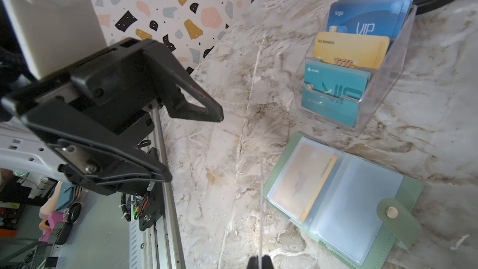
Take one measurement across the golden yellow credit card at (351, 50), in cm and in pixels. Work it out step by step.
Real size ≈ 8.9 cm
Endpoints: (314, 47), (385, 53)
Size in pixels = √((385 - 314)² + (53 - 47)²) = 71 px
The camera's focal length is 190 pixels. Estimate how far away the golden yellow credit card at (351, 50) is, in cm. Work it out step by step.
Distance from the camera = focal length × real size / size in pixels = 190 × 8.9 / 71 = 23.8 cm
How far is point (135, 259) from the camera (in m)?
0.38
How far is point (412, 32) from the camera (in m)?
0.24
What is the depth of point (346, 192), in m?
0.21
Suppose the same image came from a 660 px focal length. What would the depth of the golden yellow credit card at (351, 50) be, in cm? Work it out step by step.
Distance from the camera = focal length × real size / size in pixels = 660 × 8.9 / 71 = 82.7 cm
